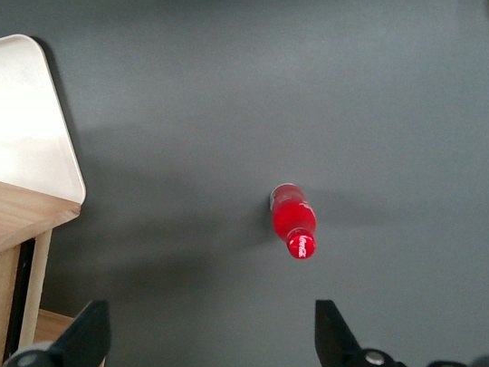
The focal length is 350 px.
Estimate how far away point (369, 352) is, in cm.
9.7
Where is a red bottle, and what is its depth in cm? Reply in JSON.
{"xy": [293, 216], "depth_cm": 40.2}
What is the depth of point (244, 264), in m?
0.56
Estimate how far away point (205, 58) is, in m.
0.50
